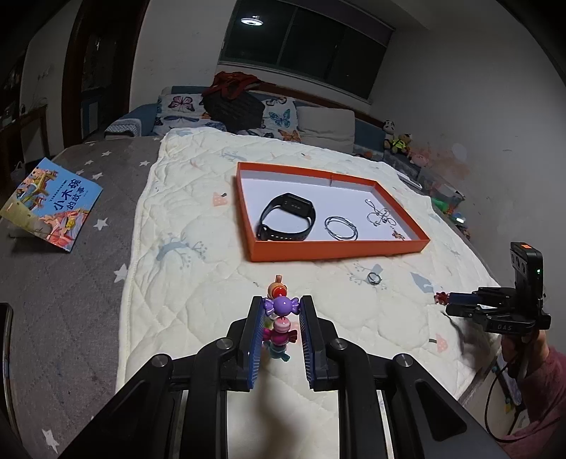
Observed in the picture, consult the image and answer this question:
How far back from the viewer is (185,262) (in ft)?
0.671

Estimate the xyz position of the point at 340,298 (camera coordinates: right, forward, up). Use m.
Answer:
(0.064, 0.232, -0.059)

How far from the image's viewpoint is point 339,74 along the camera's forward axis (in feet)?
6.638

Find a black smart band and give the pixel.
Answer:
[287,222]

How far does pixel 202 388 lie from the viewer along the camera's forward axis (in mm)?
53

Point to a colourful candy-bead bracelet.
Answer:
(279,317)

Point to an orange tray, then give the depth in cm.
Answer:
(336, 252), 26.6 cm

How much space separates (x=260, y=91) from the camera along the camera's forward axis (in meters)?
1.591

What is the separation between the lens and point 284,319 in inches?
4.60

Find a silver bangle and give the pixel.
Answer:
[341, 227]

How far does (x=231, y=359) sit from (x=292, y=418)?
111 millimetres

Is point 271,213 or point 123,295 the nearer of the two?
point 123,295

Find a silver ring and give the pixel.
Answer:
[373,279]

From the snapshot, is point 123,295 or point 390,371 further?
point 123,295

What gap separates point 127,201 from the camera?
261mm

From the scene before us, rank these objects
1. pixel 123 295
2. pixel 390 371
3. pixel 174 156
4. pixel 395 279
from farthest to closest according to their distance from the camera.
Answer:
pixel 174 156 > pixel 395 279 > pixel 123 295 > pixel 390 371

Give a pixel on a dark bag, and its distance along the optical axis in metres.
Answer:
(234,106), 1.344 metres

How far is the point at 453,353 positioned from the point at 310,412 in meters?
0.218

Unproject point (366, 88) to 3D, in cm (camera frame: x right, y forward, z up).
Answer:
(111.9, 218.9, 210.9)

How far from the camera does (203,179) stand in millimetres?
333

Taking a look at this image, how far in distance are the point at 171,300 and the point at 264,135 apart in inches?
61.81

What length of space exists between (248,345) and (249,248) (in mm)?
167

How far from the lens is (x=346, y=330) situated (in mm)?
201
